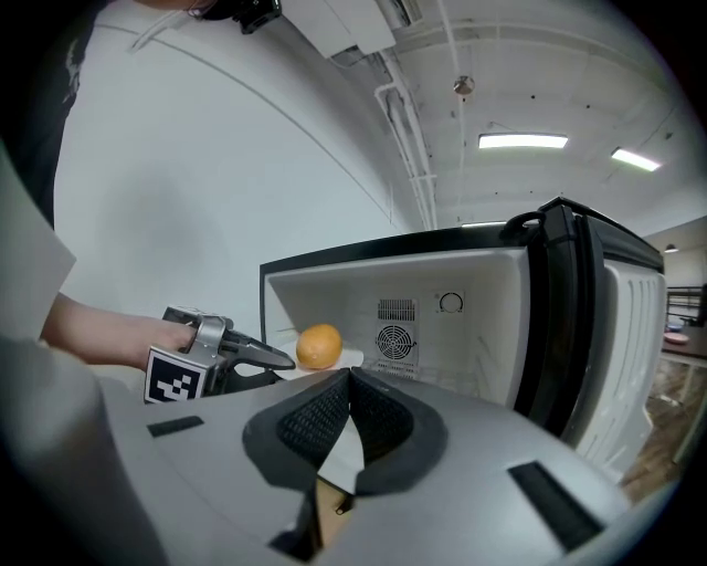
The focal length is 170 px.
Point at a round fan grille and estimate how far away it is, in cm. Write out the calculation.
Position in the image: (394, 342)
Endpoints: (381, 329), (407, 355)
Span in the image = sqrt((407 - 381)**2 + (355 - 329)**2) = 37 px
Real span ~ 8.1 cm
Distance from the camera = focal length * real span / span in the image = 170 * 8.1 / 37 = 37.2 cm
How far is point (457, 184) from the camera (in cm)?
274.4
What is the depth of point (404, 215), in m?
2.652
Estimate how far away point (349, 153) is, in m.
1.162
